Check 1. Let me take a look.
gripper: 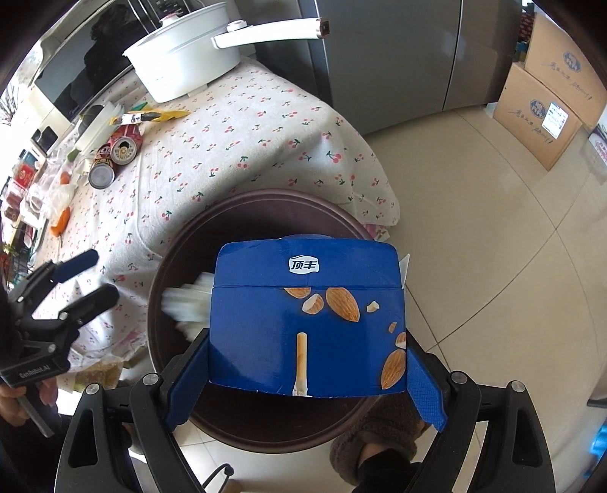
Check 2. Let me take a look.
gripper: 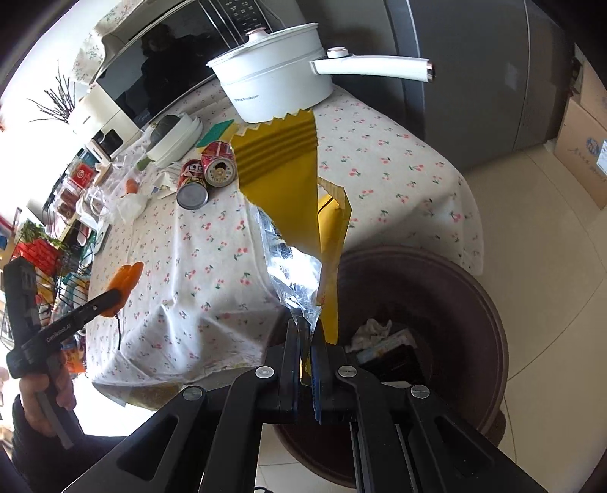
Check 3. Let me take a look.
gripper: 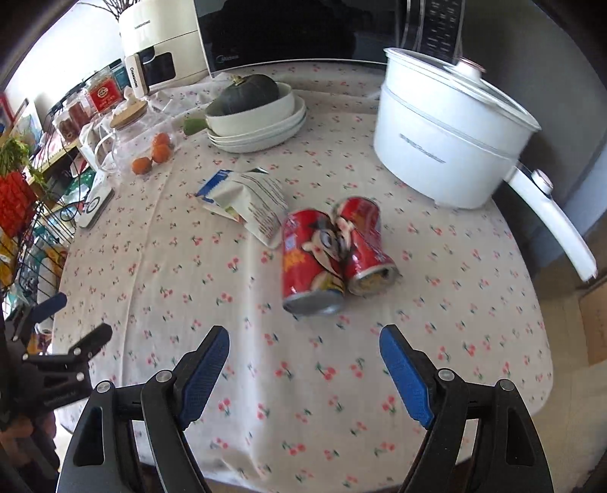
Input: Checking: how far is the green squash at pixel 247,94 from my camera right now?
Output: ~27.2cm.
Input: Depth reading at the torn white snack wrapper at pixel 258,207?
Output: ~23.8cm.
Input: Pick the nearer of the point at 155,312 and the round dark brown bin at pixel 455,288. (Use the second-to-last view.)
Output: The round dark brown bin at pixel 455,288.
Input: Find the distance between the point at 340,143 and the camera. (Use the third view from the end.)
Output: ~24.2cm.
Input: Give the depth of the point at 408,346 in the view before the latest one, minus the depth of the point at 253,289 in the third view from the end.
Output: 29.6cm.
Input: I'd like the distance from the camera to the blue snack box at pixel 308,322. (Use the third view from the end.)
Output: ~9.6cm.
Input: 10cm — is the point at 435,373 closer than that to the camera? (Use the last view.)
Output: Yes.
